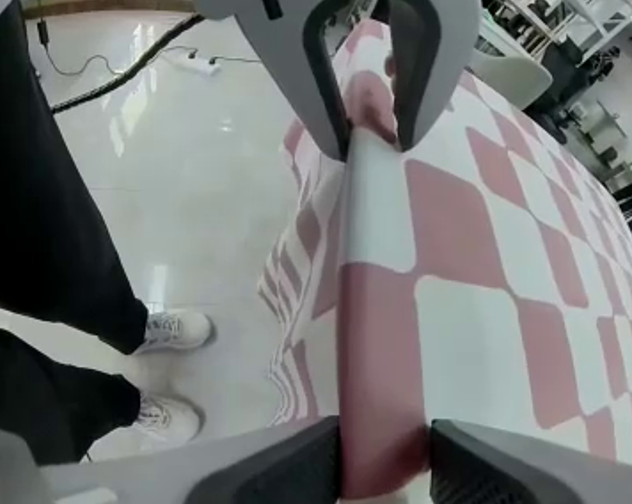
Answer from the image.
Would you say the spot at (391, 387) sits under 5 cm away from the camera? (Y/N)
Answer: N
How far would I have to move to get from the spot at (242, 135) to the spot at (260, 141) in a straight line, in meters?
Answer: 0.084
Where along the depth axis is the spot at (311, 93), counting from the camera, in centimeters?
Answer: 13.3
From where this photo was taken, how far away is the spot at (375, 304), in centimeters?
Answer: 10.8
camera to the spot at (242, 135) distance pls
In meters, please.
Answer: 1.222
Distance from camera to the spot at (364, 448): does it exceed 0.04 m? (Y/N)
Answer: Y
